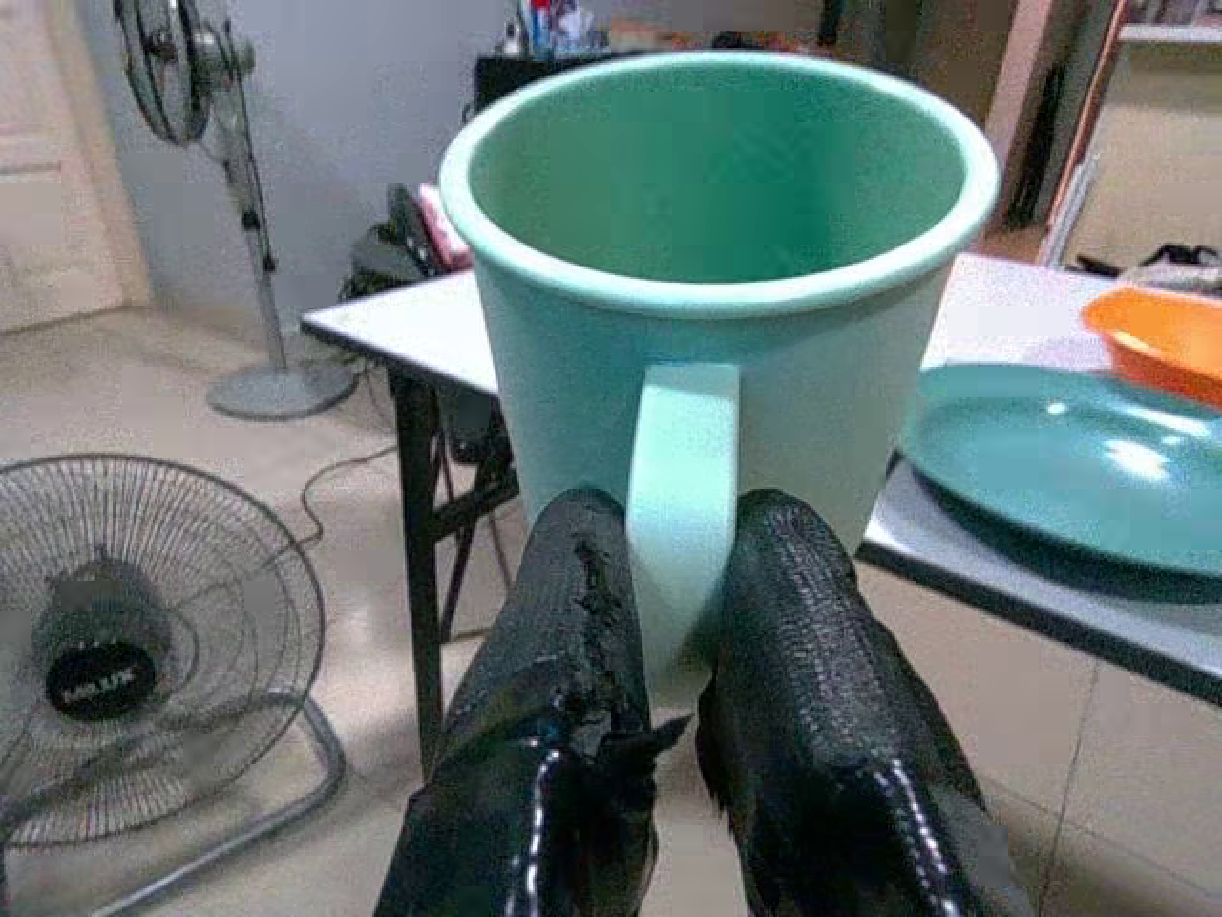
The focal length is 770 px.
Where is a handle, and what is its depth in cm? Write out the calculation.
Pixel: (684, 449)
Edges: (668, 672), (693, 364)
Apparent size = sqrt((693 - 668)^2 + (672 - 364)^2) = 309 px
Actual size ≈ 3.6 cm
Distance = focal length * actual size / apparent size = 770 * 3.6 / 309 = 9.0 cm
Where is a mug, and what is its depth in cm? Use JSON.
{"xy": [715, 237], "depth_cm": 15.6}
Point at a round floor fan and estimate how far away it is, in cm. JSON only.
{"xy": [188, 67], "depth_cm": 144.3}
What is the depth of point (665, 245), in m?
0.160
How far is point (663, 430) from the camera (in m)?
0.087
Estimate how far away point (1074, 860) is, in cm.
93.4
